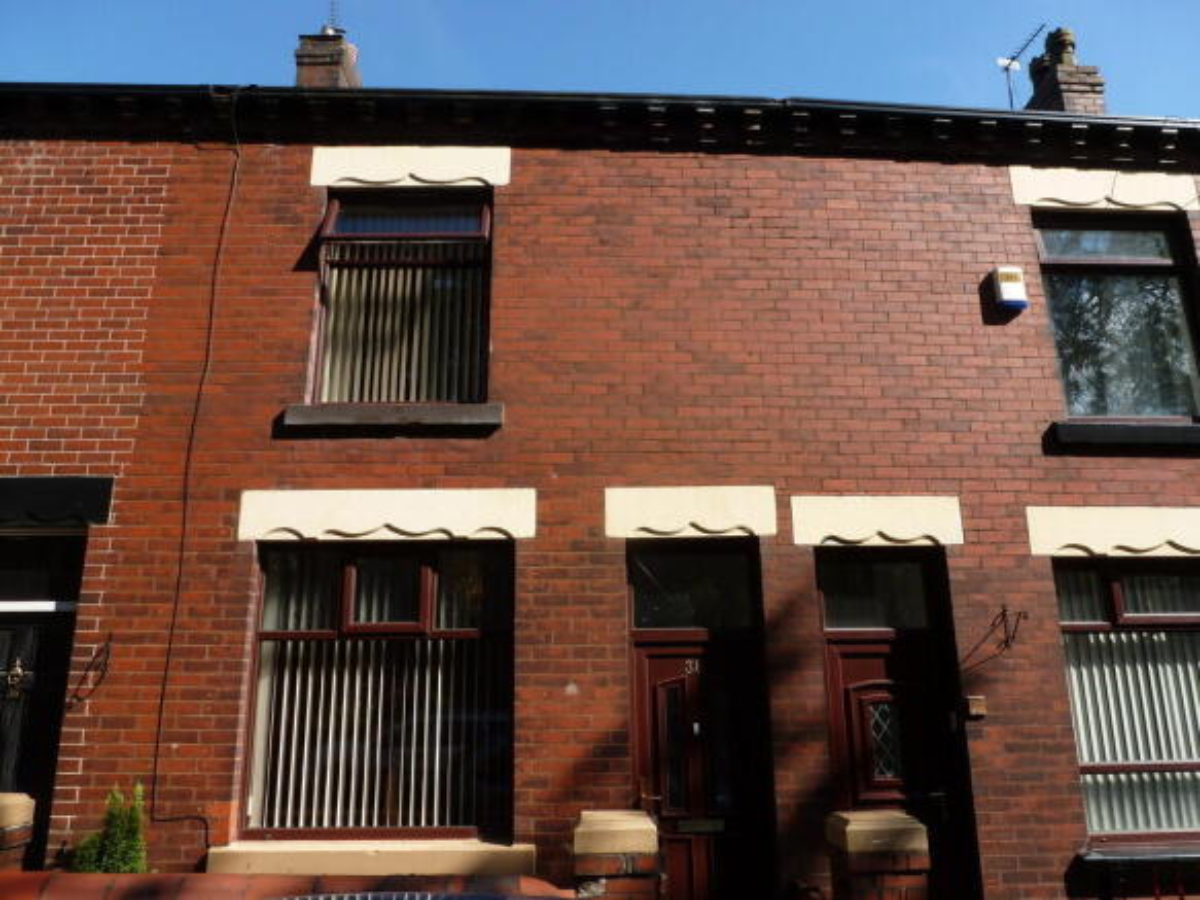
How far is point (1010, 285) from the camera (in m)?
6.033
